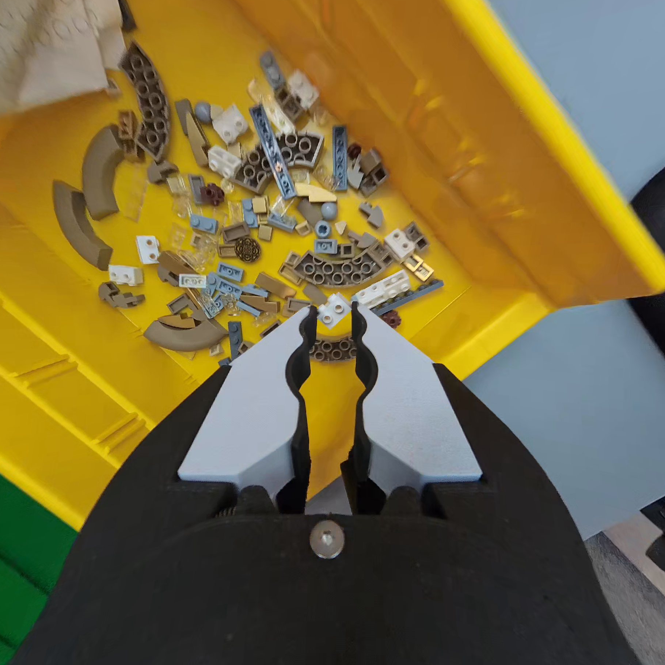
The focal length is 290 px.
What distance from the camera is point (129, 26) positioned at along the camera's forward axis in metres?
0.16

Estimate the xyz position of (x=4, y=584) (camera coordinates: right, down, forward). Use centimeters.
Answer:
(-20.2, 15.5, 18.2)

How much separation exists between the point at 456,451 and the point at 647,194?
19.6 cm

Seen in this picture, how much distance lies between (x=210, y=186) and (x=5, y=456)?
153 mm

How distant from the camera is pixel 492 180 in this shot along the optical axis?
0.336ft

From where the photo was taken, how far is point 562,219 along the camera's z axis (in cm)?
9.1

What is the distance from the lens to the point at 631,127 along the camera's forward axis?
0.16 metres

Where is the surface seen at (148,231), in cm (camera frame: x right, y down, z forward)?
(-11.5, -6.3, 18.7)

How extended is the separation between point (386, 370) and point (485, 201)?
3.08 inches

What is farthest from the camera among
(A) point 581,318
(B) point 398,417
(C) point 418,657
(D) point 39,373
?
(A) point 581,318

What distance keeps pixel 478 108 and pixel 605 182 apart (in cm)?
4.0

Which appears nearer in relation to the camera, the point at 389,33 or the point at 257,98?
the point at 389,33

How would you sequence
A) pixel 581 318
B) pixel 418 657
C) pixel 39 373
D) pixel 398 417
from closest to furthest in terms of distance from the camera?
pixel 418 657 → pixel 398 417 → pixel 39 373 → pixel 581 318

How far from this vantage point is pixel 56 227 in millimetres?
191

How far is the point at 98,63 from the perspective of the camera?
6.01 inches

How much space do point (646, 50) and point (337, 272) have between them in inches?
7.50

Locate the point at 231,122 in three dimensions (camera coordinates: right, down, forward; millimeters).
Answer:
(-54, -113, 159)

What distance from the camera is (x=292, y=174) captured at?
0.17m

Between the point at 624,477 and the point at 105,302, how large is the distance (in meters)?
0.38

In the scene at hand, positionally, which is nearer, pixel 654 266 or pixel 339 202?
pixel 654 266

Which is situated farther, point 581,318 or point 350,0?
point 581,318

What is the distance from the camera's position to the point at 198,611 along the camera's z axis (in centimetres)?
4.3

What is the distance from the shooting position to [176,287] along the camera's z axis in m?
0.20
